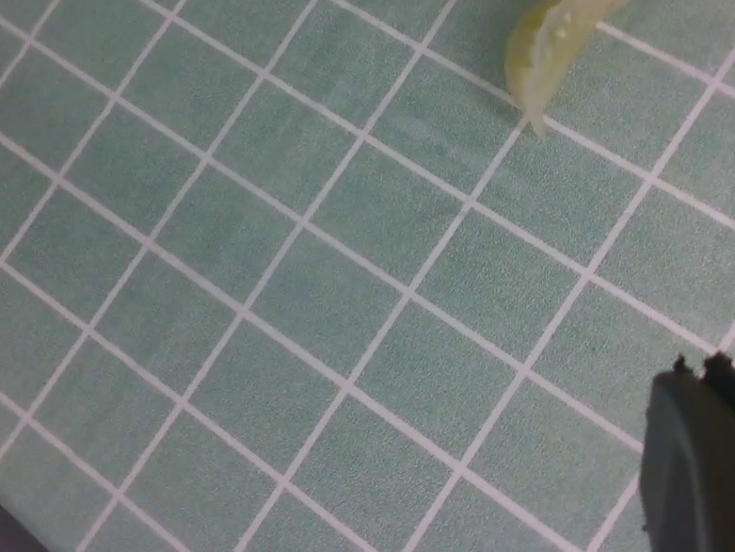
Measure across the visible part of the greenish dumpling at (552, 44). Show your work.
True size ≈ 2.5 cm
Endpoints: (518, 22), (576, 60)
Size in the image = √((576 - 518)² + (60 - 22)²) = 69 px
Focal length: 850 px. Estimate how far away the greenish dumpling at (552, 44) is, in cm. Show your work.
Depth = focal length · true size / size in the image = 850 · 2.5 / 69 = 30.8 cm
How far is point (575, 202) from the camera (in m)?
0.300
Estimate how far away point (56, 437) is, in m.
0.324
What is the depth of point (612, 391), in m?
0.285
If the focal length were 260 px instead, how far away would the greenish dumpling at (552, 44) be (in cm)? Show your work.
Depth = focal length · true size / size in the image = 260 · 2.5 / 69 = 9.4 cm
